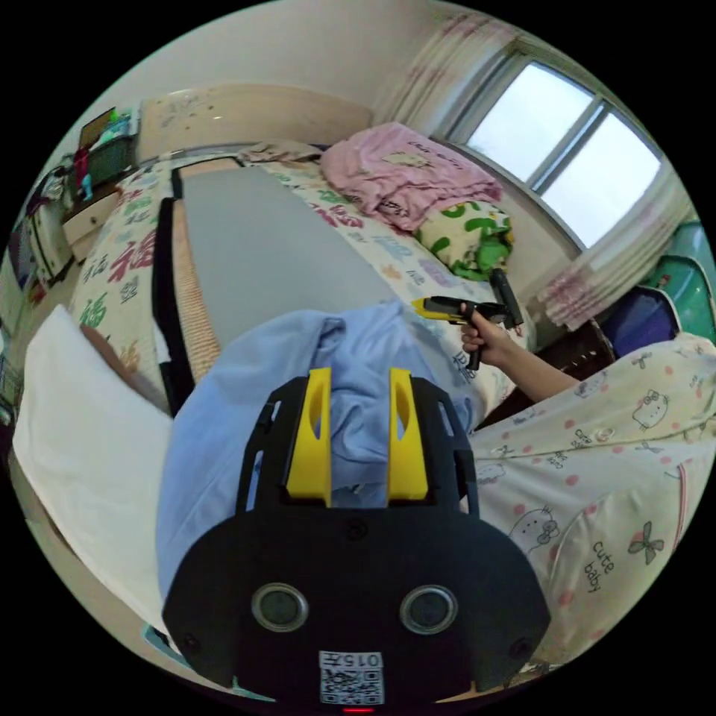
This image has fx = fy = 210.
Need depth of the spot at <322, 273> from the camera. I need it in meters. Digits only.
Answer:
0.527
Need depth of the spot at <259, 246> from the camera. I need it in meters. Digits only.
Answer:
0.499
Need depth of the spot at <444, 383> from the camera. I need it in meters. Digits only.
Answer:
0.511
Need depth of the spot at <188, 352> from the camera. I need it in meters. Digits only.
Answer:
0.319
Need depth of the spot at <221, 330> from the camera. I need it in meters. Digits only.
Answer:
0.358
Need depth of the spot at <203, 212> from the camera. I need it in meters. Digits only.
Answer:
0.507
